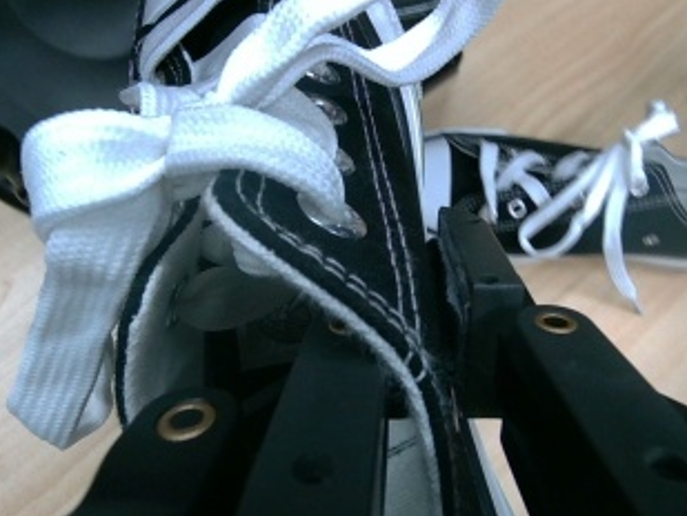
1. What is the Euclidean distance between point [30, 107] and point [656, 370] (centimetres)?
approximately 37.0 cm
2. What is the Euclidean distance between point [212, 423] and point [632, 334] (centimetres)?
approximately 31.3 cm
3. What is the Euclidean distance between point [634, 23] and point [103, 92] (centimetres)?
approximately 38.6 cm
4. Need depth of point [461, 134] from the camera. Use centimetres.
approximately 28.9 cm
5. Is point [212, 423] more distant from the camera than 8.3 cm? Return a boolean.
false
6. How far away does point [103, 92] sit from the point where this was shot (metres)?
approximately 0.225 m
